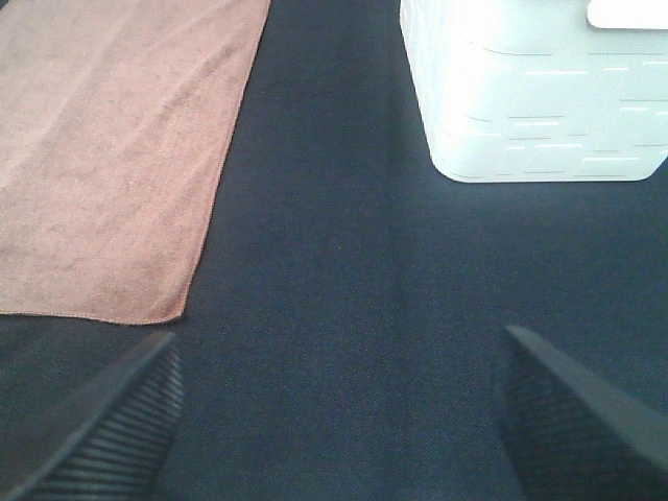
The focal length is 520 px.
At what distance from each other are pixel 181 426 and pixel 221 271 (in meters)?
0.120

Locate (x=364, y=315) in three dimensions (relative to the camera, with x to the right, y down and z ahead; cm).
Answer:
(2.3, 6.2, 39.0)

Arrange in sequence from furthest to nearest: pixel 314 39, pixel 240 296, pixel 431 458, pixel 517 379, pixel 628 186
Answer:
pixel 314 39 > pixel 628 186 > pixel 240 296 > pixel 431 458 > pixel 517 379

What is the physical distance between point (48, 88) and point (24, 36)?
0.112m

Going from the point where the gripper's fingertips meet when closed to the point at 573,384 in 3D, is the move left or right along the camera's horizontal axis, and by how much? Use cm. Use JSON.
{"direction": "right", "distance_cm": 4.1}

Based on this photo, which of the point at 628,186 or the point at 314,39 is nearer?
the point at 628,186

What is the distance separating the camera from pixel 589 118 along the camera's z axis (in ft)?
1.333

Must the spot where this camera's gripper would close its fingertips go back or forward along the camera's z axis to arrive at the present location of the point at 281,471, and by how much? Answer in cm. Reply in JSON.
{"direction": "forward", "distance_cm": 20.1}

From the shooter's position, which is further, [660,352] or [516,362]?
[660,352]

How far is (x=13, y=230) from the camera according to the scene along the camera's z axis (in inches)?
16.97

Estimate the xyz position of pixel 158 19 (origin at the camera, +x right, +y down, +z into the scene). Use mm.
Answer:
(-214, -259, 640)

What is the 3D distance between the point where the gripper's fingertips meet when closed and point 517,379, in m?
0.039

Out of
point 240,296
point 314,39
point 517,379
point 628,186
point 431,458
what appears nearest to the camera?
point 517,379

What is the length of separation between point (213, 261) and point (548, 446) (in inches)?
13.78

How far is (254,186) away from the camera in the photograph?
471 mm

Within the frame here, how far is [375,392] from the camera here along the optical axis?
1.158ft

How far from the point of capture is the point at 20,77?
55.7 cm

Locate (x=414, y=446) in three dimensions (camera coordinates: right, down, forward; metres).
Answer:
(0.051, 0.135, 0.332)

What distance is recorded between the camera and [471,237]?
1.436ft

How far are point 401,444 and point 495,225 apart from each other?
0.203m

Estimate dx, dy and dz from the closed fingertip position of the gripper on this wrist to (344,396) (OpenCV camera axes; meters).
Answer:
(0.007, 0.078, 0.231)

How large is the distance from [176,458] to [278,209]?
0.693ft

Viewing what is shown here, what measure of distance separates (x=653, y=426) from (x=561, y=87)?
13.81 inches

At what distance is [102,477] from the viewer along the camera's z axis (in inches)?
3.23

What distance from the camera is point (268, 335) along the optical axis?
378 mm

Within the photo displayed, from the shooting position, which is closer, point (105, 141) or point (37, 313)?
point (37, 313)

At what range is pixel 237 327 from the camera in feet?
1.253
